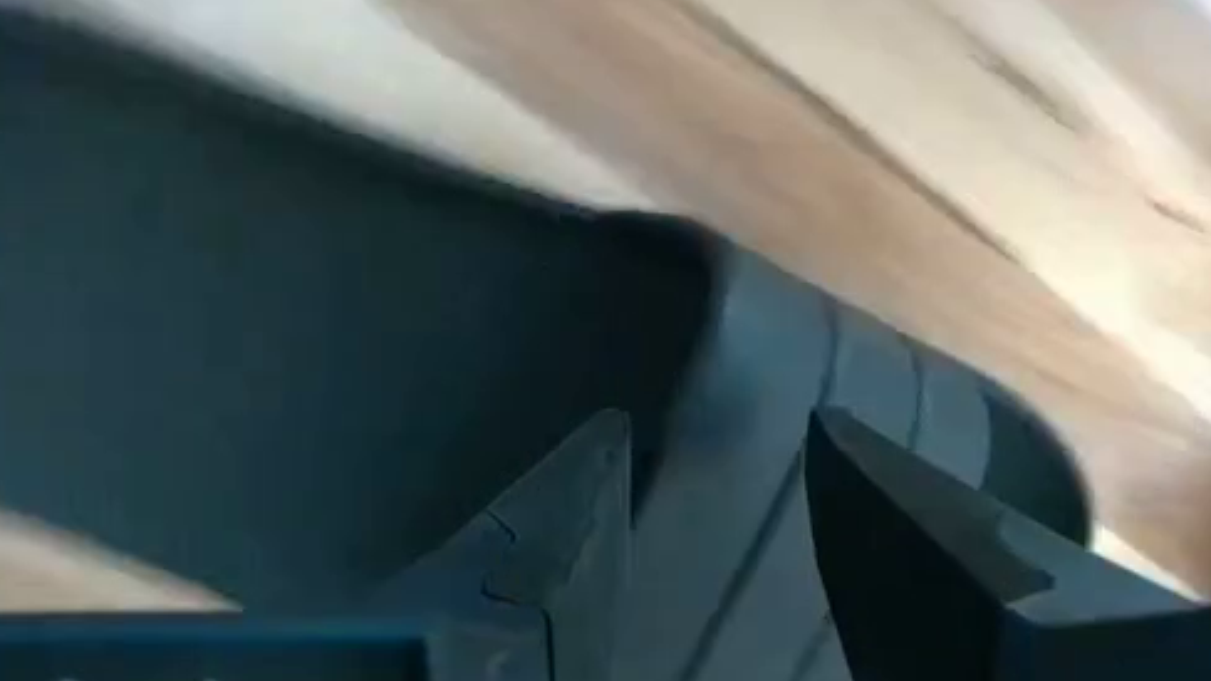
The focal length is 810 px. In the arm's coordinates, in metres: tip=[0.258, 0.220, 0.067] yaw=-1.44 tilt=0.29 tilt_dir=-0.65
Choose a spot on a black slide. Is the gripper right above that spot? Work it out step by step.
Black slide: at (234, 338)
Where the gripper would land: (633, 343)
Error right in the picture ≈ -0.080 m
Error up in the picture ≈ 0.004 m
Picture right, in the arm's axes = (cos(yaw), sin(yaw)) = (cos(-1.44), sin(-1.44)) = (0.130, -0.991)
Picture up, in the arm's axes = (-sin(yaw), cos(yaw)) = (0.991, 0.130)
Move = error right × picture right + error up × picture up = -0.080 × (0.130, -0.991) + 0.004 × (0.991, 0.130) = (-0.006, 0.080) m
Goal = tip + move = (0.258, 0.220) + (-0.006, 0.080) = (0.252, 0.300) m
Distance to move = √((-0.006)² + 0.080²) = 0.080 m
Lined up (within 0.02 m)? 0.080 ≥ 0.02, so no
